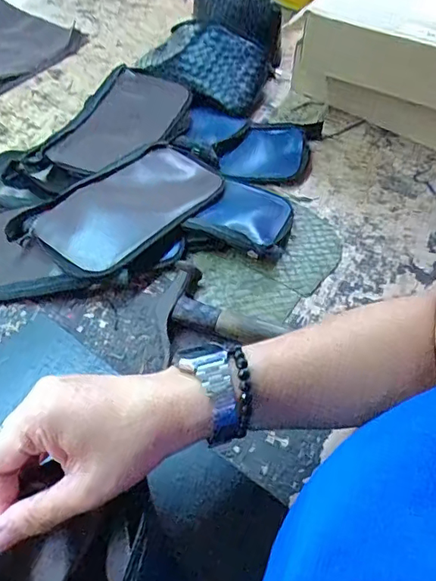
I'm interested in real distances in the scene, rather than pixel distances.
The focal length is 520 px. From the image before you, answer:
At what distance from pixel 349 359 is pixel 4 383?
0.288 metres

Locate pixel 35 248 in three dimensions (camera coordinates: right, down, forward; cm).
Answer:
(-18.5, -4.3, 52.8)

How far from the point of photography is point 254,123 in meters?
0.737

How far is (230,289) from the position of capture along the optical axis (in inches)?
21.13

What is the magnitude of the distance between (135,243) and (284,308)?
0.168 meters

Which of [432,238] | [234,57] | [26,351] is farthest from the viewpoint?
[234,57]

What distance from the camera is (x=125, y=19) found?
96.3 centimetres

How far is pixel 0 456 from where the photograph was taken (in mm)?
280

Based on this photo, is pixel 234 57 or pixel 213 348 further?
pixel 234 57

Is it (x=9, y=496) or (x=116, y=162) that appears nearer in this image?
(x=9, y=496)

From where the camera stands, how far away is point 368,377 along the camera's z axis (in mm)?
328

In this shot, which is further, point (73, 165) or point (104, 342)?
point (73, 165)

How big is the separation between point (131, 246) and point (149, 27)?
23.11 inches

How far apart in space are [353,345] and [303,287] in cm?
20.3

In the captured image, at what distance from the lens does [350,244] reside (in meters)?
0.584

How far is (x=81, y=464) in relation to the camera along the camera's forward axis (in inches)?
11.08

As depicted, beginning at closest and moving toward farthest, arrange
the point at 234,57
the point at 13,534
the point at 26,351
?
the point at 13,534
the point at 26,351
the point at 234,57

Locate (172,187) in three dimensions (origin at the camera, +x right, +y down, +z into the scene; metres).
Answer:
(-0.053, -0.120, 0.600)

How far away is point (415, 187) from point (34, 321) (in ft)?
1.593

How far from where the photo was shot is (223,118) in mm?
716

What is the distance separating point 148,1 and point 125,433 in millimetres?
1007

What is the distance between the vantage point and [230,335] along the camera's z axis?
0.485 meters

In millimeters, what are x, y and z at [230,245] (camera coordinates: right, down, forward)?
(13, -48, 556)
